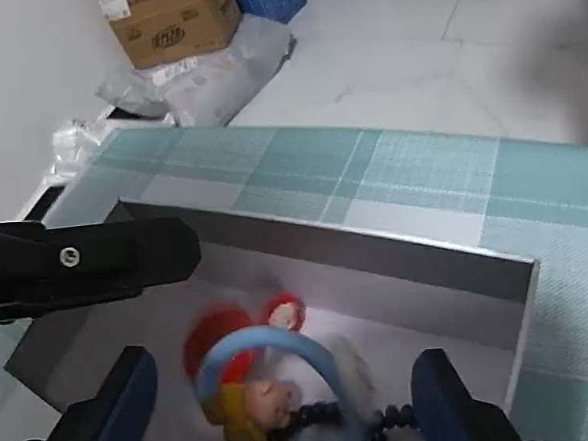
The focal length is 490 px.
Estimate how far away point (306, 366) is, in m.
0.20
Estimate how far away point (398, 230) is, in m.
0.23
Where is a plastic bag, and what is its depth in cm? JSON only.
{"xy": [205, 87], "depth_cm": 101.6}
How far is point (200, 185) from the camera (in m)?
0.30
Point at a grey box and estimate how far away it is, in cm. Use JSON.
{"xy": [398, 297], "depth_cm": 17.9}
